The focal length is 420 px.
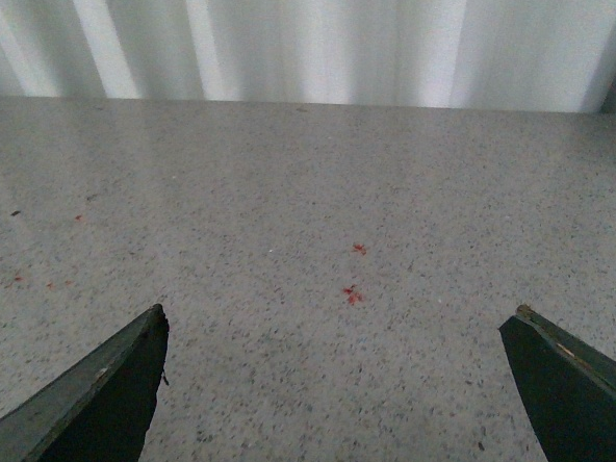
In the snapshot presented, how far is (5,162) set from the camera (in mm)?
475

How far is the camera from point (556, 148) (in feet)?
1.463

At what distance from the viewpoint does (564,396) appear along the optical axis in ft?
0.268

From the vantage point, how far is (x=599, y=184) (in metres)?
0.380

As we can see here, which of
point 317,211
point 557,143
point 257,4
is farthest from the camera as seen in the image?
point 257,4

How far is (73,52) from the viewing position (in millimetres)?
576

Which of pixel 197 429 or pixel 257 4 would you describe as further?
pixel 257 4

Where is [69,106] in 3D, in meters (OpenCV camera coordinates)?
(-0.377, -0.196, 0.643)

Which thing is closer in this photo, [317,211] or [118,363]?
[118,363]

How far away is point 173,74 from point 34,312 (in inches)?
15.76

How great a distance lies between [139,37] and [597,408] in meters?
0.618

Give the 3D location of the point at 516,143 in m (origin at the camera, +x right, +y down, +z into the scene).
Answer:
(0.230, -0.097, 0.460)

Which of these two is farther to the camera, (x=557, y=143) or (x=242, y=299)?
(x=557, y=143)

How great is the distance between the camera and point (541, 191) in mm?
373

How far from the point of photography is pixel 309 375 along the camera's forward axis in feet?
0.743

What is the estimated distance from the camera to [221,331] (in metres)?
0.255

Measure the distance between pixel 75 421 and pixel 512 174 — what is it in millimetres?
419

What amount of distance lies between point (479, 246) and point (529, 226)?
0.052m

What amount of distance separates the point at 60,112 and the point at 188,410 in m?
0.585

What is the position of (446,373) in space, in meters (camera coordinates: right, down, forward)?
(0.075, 0.077, 0.225)

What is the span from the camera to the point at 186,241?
333 mm

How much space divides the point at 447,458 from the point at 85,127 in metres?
0.581

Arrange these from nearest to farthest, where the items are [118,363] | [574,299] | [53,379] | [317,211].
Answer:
[118,363]
[53,379]
[574,299]
[317,211]
